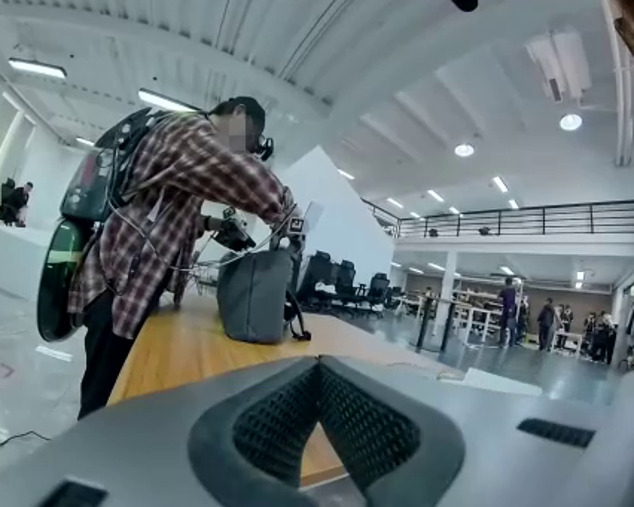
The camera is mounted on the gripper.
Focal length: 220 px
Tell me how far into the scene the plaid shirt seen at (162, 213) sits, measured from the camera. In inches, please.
21.7in.
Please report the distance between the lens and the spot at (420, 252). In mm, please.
5507mm.
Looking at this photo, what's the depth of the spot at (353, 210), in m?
4.562m.
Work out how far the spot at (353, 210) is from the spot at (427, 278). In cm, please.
280.7cm.
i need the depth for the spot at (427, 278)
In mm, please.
5496mm.
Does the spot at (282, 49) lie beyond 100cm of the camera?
Yes.
